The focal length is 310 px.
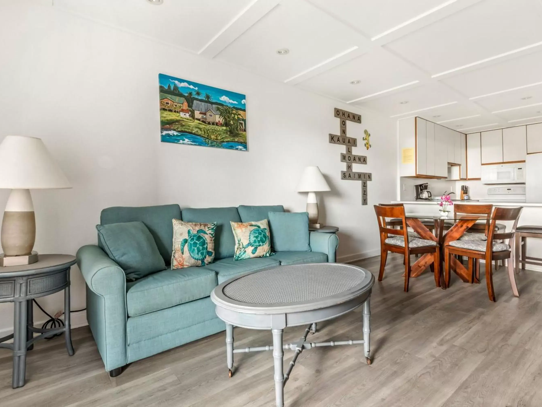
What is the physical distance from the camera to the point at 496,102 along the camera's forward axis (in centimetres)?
447

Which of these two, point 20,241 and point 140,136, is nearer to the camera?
point 20,241

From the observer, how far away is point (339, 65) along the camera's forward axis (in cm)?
329

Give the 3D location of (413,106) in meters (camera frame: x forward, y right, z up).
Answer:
(4.70, 2.20, 1.49)

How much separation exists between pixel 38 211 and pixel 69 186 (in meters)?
0.63

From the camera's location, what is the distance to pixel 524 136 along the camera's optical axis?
5702 mm

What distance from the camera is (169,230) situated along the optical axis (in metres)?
2.59

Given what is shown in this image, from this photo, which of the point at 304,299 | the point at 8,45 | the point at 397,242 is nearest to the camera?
the point at 304,299

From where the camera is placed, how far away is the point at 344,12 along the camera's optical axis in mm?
2364

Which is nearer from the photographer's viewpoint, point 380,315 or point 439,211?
point 380,315

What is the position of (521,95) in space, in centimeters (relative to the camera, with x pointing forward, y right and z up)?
(414, 341, 147)

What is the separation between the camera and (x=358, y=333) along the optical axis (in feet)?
7.27

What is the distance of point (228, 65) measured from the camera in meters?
3.30

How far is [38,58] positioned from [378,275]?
155 inches

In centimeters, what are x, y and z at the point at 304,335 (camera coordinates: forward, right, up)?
(195, 22, -84)

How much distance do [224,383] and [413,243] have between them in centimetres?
257

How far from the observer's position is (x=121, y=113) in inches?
105

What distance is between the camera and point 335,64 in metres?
3.26

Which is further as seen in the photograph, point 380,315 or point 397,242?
point 397,242

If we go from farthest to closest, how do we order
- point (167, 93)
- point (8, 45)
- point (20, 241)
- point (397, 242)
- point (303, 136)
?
point (303, 136) → point (397, 242) → point (167, 93) → point (8, 45) → point (20, 241)

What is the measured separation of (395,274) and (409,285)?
45cm

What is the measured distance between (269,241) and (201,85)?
5.58 ft

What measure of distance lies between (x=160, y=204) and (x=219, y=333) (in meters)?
1.27
